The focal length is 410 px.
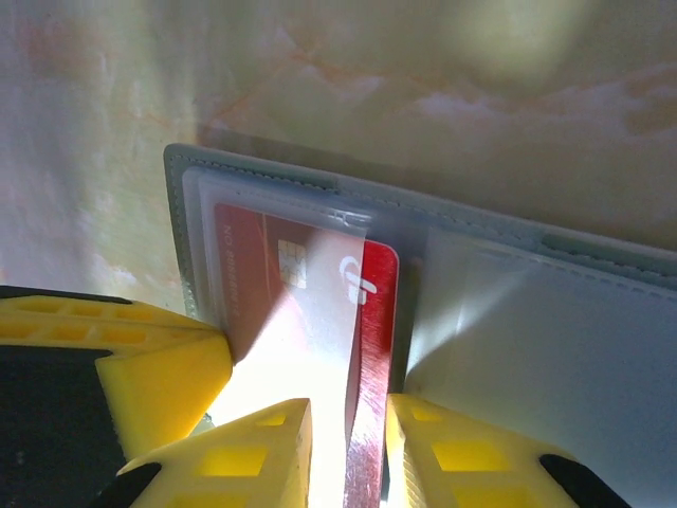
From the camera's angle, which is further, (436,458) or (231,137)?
(231,137)

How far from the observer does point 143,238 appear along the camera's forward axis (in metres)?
0.156

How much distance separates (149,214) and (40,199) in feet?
0.318

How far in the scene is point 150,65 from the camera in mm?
124

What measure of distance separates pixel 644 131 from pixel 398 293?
0.051 meters

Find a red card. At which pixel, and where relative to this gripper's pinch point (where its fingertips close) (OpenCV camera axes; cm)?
(275, 275), offset (-1.8, -3.1, 1.1)

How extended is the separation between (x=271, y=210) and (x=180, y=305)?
0.077 m

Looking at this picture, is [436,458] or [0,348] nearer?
[436,458]

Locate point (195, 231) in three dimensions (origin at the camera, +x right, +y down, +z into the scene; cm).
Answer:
(-4.2, -0.7, 11.9)

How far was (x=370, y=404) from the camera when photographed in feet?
0.321

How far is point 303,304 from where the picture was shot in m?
0.101

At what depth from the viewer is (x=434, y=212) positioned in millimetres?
81

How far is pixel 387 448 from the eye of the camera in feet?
0.310

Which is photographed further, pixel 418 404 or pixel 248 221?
pixel 248 221

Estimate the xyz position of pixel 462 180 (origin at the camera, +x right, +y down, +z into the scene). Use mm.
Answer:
(24, -14, 80)

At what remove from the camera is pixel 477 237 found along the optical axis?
2.98 inches

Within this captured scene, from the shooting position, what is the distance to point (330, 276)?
0.306 feet

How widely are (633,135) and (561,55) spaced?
0.055ft
